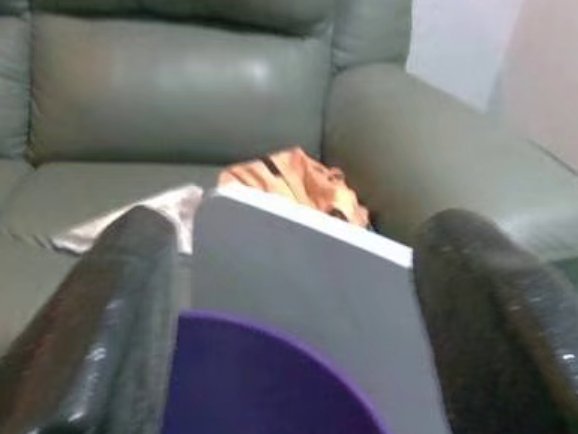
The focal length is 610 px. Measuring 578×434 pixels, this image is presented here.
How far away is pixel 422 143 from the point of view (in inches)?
34.92

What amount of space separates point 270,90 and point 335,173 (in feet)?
0.643

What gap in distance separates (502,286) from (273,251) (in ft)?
1.494

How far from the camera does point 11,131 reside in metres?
0.968

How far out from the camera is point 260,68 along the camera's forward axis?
103.4 cm

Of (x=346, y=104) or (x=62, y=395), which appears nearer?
(x=62, y=395)

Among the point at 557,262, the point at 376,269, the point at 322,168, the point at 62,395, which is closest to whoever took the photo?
the point at 62,395

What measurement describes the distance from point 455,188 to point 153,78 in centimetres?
51.0

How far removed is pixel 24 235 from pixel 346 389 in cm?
54.7

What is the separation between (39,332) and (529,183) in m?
0.820

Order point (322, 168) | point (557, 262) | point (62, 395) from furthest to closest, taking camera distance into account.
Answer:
1. point (322, 168)
2. point (557, 262)
3. point (62, 395)

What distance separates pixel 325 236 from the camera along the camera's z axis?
493 mm

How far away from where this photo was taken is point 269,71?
1037 mm

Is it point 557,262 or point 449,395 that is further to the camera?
point 557,262

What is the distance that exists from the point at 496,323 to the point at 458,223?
2.6 centimetres

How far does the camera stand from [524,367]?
6.4cm

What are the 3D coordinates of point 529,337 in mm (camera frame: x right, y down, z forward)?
(25, 13, 65)

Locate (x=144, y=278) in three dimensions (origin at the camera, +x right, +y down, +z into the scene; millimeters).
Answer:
(-18, 8, 73)

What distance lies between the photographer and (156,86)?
0.982 m

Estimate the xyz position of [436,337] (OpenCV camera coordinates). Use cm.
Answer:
(2.2, 1.8, 9.3)

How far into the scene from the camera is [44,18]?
98.2cm

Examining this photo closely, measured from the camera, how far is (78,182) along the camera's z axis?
2.985 feet

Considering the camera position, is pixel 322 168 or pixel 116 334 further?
pixel 322 168
